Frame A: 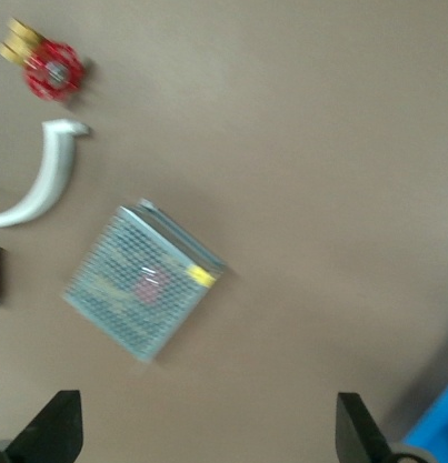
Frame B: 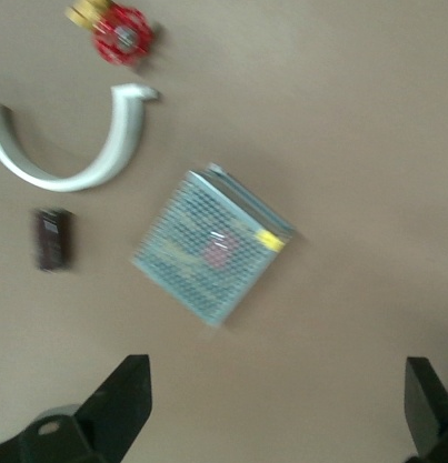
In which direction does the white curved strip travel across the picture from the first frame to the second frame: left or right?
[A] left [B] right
B
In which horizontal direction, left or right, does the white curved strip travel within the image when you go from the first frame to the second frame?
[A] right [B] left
A
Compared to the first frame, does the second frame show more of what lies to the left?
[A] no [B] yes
B
